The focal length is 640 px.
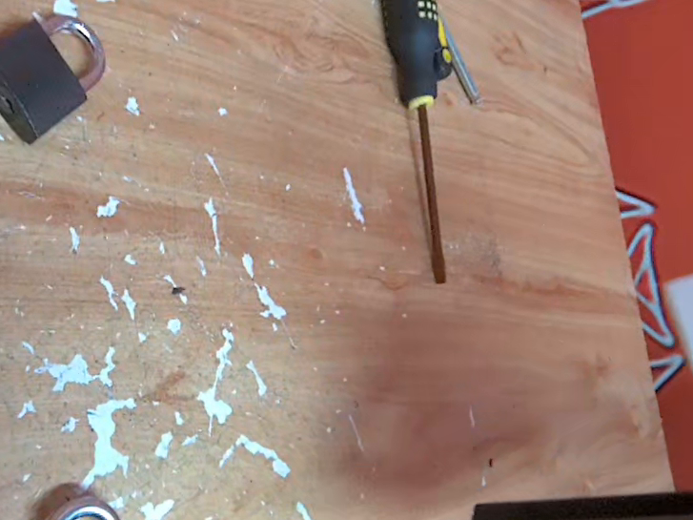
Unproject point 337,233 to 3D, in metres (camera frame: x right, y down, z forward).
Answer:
(-0.007, -0.012, 0.343)

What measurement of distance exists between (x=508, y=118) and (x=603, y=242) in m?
0.152

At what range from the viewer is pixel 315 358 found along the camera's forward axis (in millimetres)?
306

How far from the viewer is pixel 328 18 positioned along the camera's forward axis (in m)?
0.378

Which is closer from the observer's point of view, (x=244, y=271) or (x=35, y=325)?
(x=35, y=325)

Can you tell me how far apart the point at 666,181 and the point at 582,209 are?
170 millimetres

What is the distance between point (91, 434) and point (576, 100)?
1.780 ft

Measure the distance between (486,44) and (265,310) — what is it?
0.317 m

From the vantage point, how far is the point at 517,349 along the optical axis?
1.515ft

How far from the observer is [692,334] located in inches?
9.27

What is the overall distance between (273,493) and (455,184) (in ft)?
0.792

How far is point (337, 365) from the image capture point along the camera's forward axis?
0.319m

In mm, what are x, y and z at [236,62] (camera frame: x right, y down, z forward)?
(-54, -87, 311)

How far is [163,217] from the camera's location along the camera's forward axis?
10.00 inches

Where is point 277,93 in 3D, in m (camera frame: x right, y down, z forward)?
(-0.036, -0.076, 0.330)

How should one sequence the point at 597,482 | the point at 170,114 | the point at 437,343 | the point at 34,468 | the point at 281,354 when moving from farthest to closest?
the point at 597,482 > the point at 437,343 > the point at 281,354 > the point at 170,114 > the point at 34,468

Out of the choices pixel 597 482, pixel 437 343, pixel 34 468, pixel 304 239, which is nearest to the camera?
pixel 34 468

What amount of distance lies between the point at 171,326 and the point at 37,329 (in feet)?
0.190

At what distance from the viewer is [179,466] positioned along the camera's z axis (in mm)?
232

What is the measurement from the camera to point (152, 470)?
0.730 feet

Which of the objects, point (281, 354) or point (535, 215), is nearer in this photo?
point (281, 354)

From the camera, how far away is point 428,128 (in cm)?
41.6
